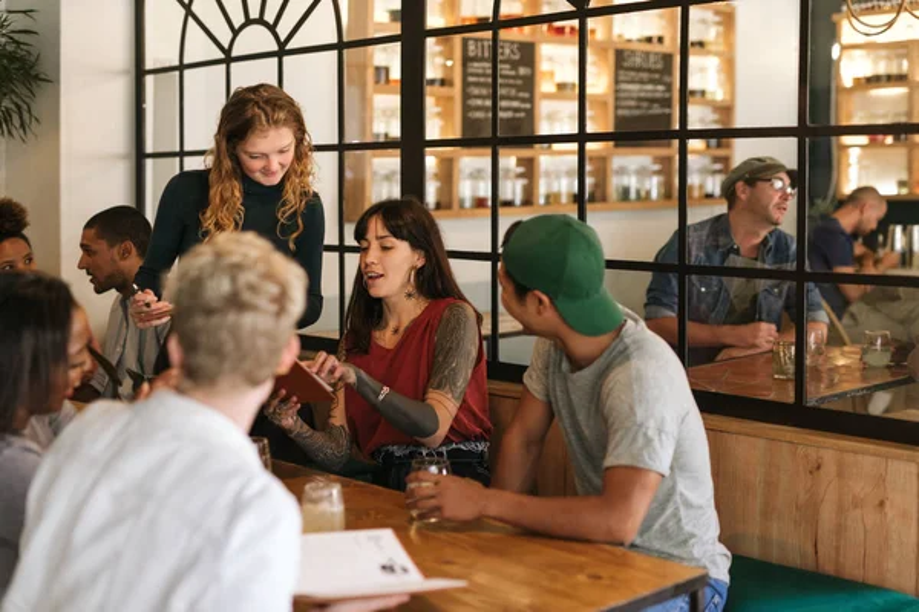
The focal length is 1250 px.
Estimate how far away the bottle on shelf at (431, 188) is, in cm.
410.9
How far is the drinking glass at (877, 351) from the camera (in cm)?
301.2
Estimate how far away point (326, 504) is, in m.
2.201
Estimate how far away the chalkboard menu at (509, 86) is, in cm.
387.3
